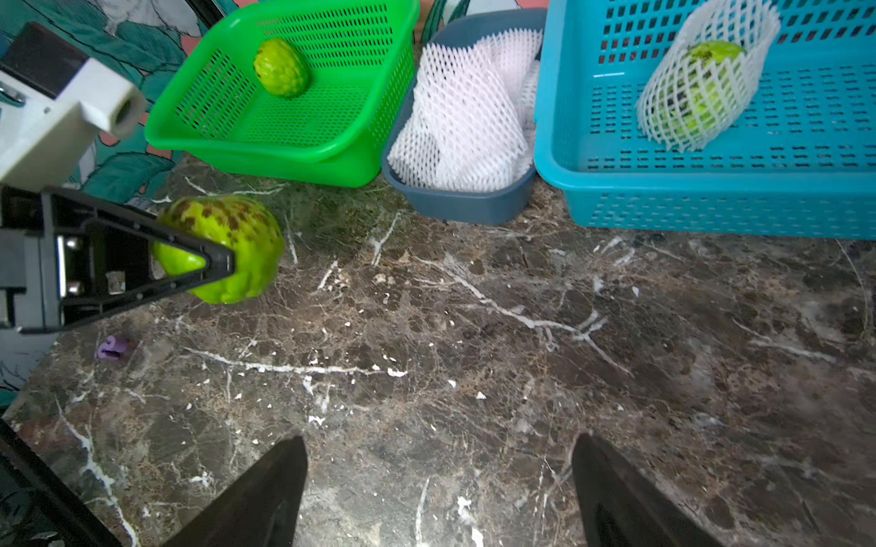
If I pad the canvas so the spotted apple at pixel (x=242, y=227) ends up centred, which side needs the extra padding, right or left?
left

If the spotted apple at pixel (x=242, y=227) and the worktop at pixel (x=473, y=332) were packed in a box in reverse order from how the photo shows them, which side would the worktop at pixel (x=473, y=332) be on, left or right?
left

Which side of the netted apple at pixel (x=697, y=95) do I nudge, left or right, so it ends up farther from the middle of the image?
left

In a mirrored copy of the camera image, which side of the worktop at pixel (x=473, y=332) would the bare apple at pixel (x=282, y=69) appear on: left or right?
right

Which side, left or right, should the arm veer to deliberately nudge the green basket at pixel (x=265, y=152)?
left

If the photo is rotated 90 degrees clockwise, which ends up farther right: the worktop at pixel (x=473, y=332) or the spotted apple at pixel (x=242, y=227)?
the spotted apple

